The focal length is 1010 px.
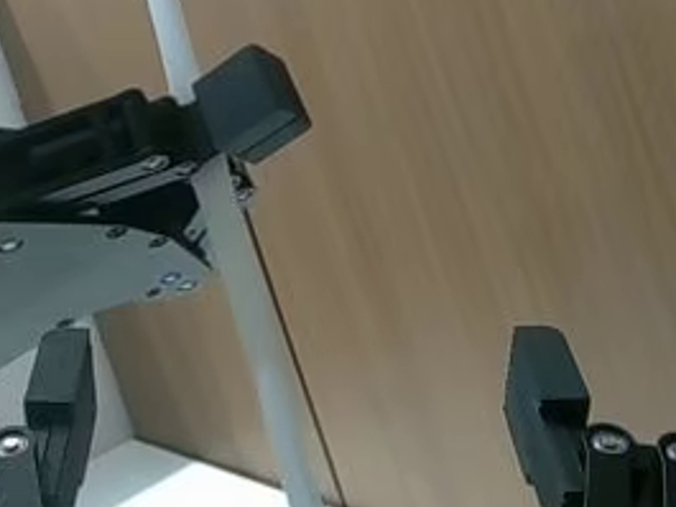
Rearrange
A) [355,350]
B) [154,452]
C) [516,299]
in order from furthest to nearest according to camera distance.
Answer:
[154,452], [355,350], [516,299]

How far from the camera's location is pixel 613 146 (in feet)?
1.330

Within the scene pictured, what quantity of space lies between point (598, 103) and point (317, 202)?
21.8cm

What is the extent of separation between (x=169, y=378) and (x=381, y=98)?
41.3 centimetres

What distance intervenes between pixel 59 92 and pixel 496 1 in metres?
0.501

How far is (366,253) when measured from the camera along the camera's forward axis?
56.8 centimetres

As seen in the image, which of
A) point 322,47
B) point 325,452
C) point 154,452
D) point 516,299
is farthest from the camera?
point 154,452

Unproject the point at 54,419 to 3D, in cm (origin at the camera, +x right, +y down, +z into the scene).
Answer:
(-4.4, 2.6, 15.5)

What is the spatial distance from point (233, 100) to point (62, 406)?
0.288 ft

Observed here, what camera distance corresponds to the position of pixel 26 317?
0.253m

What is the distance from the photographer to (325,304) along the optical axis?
0.622 metres

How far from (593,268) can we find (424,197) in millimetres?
101

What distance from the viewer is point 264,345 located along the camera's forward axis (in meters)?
0.236

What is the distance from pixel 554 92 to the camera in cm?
41.8

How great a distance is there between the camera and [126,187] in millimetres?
220

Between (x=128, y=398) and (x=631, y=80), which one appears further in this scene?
(x=128, y=398)

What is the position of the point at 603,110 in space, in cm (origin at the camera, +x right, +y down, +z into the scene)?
(10.4, -5.7, 40.3)

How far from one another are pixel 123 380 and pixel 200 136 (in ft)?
2.432

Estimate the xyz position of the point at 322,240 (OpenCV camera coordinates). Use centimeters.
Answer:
(-1.0, -0.8, 59.9)

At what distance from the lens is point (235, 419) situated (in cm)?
77.1

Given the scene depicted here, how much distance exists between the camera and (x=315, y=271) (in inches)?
24.26

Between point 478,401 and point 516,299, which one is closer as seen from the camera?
point 516,299
